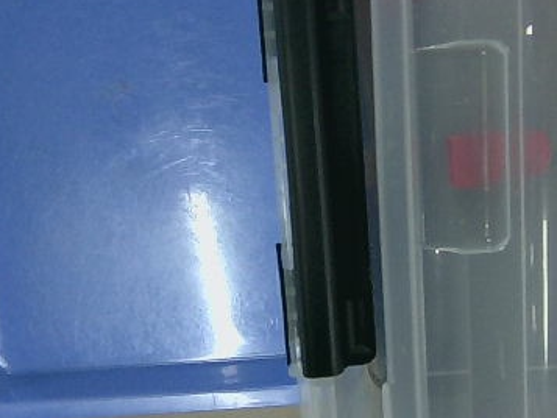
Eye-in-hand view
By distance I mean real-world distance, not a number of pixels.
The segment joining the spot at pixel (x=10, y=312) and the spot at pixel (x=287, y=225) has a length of two hundred eighty millimetres.
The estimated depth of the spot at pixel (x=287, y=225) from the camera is three hundred millimetres.
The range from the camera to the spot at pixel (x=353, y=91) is two hundred ninety-five millimetres.
